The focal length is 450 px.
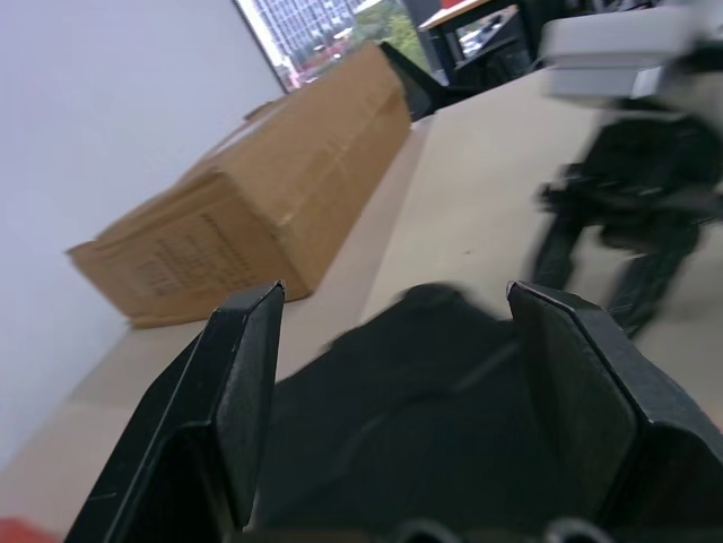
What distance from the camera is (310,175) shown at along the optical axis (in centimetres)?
42.4

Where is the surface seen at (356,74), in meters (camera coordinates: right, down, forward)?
(-0.007, -0.247, 0.550)

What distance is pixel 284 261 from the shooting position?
39.8 cm

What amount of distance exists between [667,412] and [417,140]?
60.7 centimetres

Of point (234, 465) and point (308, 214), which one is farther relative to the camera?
point (308, 214)

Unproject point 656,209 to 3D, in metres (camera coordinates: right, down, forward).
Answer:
(0.120, -0.026, 0.179)

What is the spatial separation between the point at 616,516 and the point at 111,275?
21.53 inches

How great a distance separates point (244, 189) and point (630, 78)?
28.7 centimetres

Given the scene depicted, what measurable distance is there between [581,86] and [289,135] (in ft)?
0.990

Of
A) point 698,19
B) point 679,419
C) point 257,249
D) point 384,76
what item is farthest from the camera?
point 384,76

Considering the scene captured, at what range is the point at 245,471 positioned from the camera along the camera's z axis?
7.0cm

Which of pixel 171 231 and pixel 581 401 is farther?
pixel 171 231

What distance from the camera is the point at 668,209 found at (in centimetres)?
17.6

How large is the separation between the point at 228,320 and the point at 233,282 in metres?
0.373

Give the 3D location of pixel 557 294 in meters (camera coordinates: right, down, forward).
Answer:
(0.039, 0.004, 0.088)

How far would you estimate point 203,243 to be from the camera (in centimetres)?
41.3

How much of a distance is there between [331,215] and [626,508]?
395mm

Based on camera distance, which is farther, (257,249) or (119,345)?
(119,345)

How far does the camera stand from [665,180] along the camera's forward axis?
6.87 inches

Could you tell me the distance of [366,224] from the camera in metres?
0.477

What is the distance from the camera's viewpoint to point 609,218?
194 mm

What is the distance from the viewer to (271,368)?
0.090m

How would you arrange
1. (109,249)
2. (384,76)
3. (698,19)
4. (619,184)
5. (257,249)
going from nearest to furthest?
1. (698,19)
2. (619,184)
3. (257,249)
4. (109,249)
5. (384,76)
